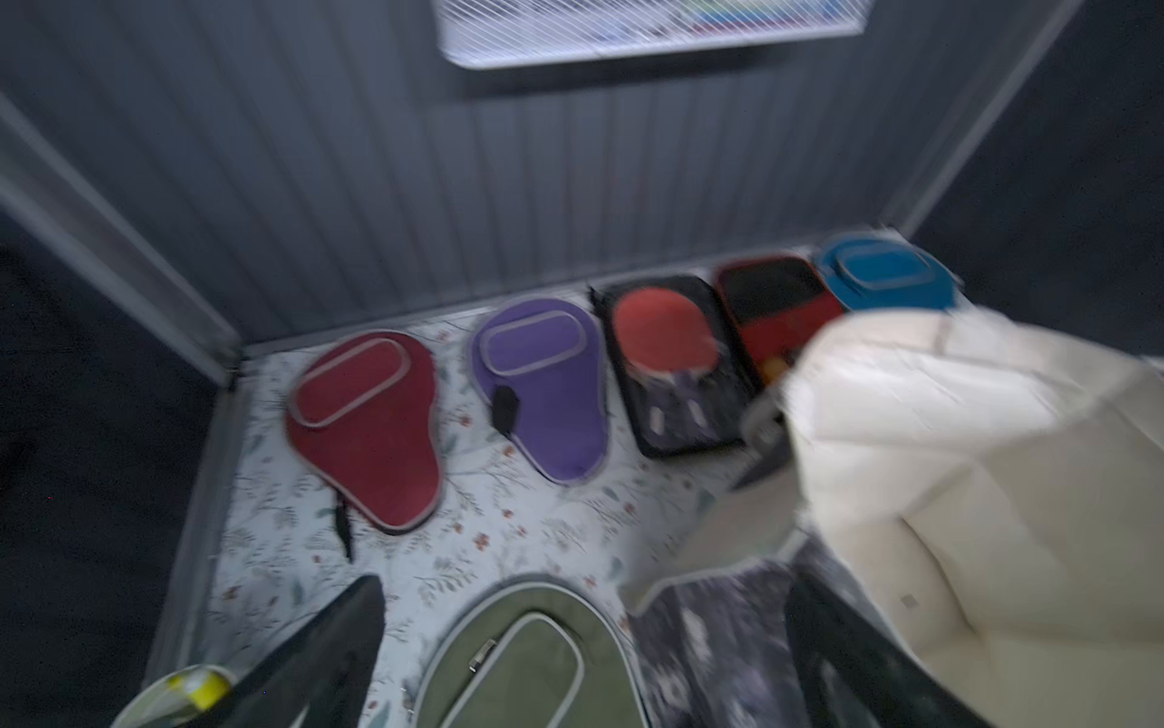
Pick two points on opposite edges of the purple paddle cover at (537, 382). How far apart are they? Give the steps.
Physical span ≈ 25.2 cm
Edges: (533, 298), (542, 472)
Span in the image = sqrt((542 - 533)^2 + (472 - 298)^2) = 174 px
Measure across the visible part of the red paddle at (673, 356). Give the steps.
Physical span ≈ 23.9 cm
Edges: (642, 288), (711, 438)
Span in the image = sqrt((711 - 642)^2 + (438 - 288)^2) = 165 px
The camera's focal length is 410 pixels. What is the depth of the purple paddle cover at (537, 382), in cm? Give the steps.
Depth = focal length * physical span / span in the image = 410 * 25.2 / 174 = 59.4 cm
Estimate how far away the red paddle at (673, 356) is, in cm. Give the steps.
Depth = focal length * physical span / span in the image = 410 * 23.9 / 165 = 59.4 cm
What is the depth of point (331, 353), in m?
0.548
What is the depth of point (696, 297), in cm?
62.2
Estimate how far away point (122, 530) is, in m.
0.445
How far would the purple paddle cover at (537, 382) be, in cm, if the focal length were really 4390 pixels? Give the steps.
Depth = focal length * physical span / span in the image = 4390 * 25.2 / 174 = 635.8 cm
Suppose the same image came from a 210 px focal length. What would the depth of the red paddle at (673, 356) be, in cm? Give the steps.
Depth = focal length * physical span / span in the image = 210 * 23.9 / 165 = 30.4 cm
